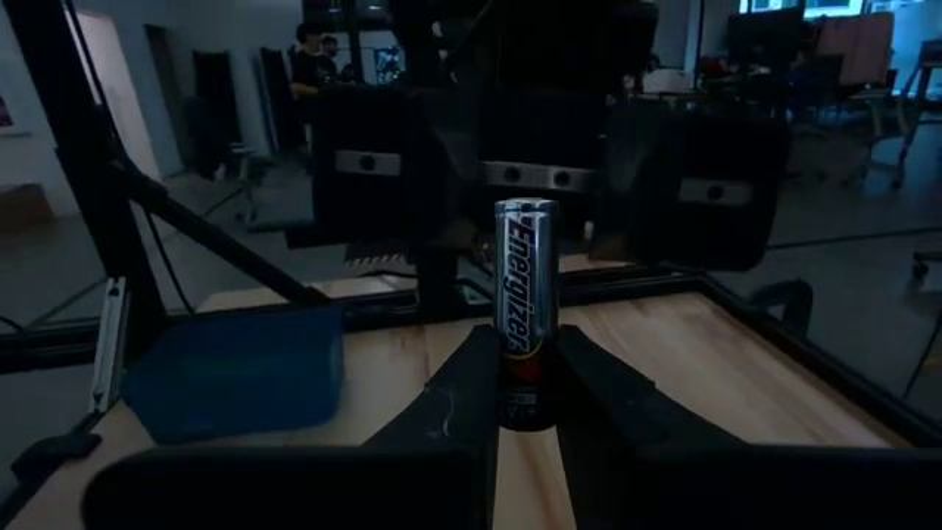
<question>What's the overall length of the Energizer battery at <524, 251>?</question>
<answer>approx. 4.9 centimeters</answer>
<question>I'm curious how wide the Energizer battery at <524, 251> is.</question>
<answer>approx. 1.3 centimeters</answer>
